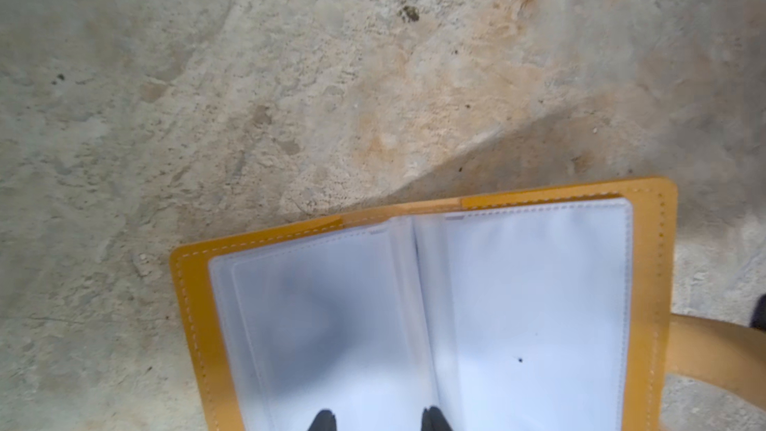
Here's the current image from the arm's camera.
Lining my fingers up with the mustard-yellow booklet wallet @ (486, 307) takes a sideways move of 0.038 m right.
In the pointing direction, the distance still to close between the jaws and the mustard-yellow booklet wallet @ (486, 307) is 0.038 m.
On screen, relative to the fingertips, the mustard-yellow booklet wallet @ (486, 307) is higher.
